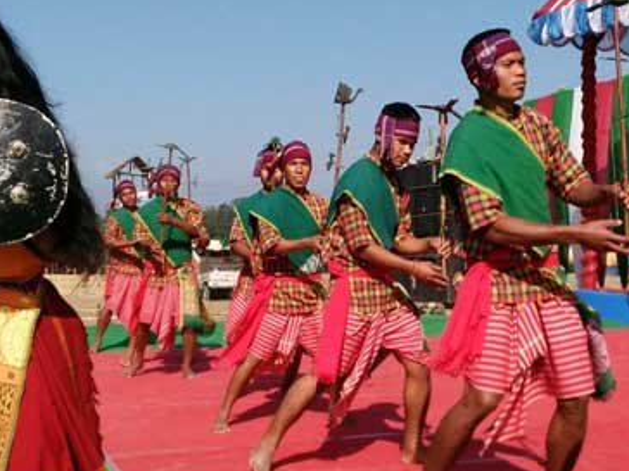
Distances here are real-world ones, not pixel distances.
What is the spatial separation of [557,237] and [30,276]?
5.95 feet

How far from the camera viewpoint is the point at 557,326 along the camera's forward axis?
13.2ft

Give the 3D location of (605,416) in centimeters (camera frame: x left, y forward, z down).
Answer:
(-183, 665, 114)

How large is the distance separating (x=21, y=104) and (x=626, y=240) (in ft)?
6.16

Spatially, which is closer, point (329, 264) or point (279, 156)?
point (329, 264)

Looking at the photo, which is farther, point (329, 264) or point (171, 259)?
point (171, 259)

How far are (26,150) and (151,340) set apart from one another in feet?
37.1

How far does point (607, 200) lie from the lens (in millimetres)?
4096

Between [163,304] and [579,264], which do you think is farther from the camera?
[579,264]

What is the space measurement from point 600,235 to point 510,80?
1.03 m

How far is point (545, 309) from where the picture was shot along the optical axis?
403cm

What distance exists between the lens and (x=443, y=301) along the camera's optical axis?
16.9 meters

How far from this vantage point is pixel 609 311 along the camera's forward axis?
46.9 feet

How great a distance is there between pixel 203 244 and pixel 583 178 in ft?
19.7

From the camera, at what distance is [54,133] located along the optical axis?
7.20ft

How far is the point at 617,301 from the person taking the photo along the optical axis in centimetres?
1421

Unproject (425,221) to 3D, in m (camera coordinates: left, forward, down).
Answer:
(-1.82, 17.17, -0.23)

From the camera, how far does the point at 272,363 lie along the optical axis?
22.7 feet

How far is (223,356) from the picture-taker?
7309 mm

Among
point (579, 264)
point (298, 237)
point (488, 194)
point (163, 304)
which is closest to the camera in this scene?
point (488, 194)

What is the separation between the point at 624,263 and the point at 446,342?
1230 mm

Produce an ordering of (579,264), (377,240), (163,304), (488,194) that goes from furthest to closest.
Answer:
(579,264) > (163,304) > (377,240) > (488,194)

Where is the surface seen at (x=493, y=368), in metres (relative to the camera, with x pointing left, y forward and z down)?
(-0.67, 3.97, 0.50)
